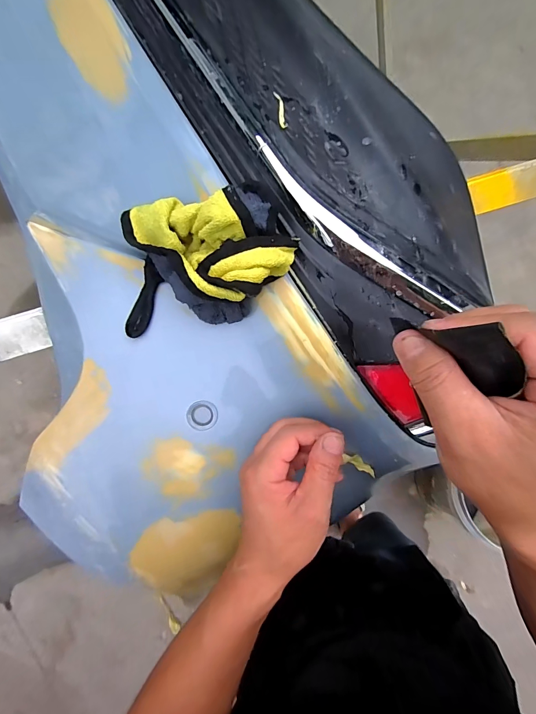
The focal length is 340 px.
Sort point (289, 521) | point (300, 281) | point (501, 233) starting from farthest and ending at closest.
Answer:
point (501, 233) > point (300, 281) > point (289, 521)

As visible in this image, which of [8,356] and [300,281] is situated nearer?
[300,281]

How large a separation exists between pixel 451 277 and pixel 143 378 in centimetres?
27.8

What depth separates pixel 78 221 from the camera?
0.31 m

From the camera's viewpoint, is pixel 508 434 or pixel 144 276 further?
pixel 144 276

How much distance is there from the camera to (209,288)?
22.6 centimetres

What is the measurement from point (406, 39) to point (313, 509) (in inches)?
93.50

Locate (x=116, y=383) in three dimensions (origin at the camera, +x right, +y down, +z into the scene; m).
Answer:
(-0.125, 0.022, 0.283)

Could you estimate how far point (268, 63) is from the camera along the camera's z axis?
0.941ft

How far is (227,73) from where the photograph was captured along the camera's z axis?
27.1cm

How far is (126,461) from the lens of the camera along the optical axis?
0.28 m

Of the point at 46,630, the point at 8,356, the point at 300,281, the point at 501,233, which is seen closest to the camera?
the point at 300,281

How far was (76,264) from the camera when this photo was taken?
282 millimetres

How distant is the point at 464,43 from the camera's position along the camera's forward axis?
164.7 centimetres

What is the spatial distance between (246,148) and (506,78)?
7.089ft

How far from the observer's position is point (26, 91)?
327 mm

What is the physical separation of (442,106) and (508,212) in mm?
862

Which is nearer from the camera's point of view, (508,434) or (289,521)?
(508,434)

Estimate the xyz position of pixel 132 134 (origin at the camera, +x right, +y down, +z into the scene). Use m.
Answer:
(-0.113, -0.185, 0.285)

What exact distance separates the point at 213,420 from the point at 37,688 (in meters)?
1.39

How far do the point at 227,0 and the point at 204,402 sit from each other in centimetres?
34.3

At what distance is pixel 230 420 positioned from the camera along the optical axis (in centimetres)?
29.0

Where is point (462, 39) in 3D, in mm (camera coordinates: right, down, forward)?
(969, -1579, 1707)
